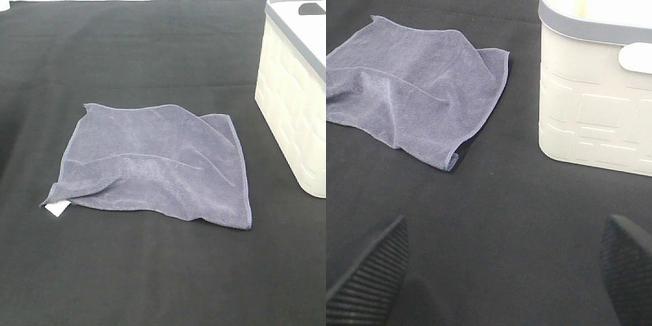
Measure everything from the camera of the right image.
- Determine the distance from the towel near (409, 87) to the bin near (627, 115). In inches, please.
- ~9.1 inches
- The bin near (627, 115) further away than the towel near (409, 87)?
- no
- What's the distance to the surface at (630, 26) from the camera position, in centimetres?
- It's 22.5 centimetres away.
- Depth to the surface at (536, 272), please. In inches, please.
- The surface at (536, 272) sits about 11.8 inches away.
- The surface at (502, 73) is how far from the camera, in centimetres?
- The surface at (502, 73) sits about 45.2 centimetres away.
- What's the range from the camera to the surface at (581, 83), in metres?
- Maybe 0.271 metres.
